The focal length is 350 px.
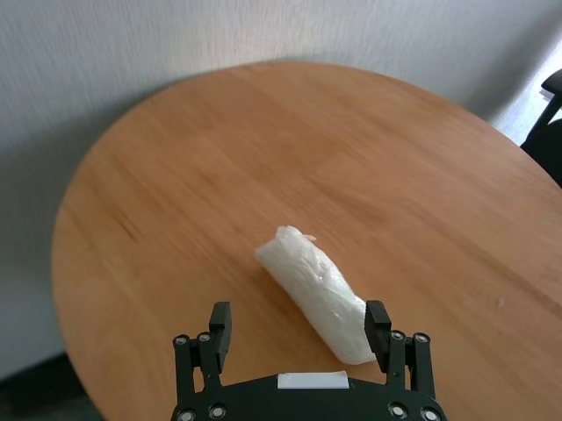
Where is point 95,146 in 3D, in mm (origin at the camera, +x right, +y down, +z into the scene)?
(-217, -80, 408)

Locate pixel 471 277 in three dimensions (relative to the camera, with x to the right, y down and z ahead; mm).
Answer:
(197, 64, 345)

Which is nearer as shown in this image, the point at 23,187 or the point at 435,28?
the point at 23,187

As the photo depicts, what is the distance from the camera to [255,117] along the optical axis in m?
0.472

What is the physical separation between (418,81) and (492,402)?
74.5 centimetres

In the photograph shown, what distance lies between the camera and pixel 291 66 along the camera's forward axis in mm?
566

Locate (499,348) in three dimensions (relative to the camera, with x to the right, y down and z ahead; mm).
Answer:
(197, 119, 302)

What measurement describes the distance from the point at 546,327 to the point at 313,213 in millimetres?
245

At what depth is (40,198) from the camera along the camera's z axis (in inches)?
21.48

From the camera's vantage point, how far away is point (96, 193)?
1.201ft

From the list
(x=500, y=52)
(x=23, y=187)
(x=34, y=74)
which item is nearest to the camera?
(x=34, y=74)

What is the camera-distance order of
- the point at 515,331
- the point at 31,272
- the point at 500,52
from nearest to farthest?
the point at 515,331, the point at 31,272, the point at 500,52

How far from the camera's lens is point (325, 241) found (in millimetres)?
356

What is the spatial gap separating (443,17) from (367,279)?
0.654m

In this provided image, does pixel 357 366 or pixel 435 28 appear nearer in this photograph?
pixel 357 366

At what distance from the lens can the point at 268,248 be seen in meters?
0.304

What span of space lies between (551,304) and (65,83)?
0.612m

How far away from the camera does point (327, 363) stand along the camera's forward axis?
280 mm

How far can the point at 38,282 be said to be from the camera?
2.214 feet

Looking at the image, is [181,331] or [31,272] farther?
[31,272]

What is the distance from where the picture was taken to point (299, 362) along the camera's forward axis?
10.96 inches

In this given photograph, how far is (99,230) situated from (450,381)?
34.5 centimetres

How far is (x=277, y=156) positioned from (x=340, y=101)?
16.2 centimetres
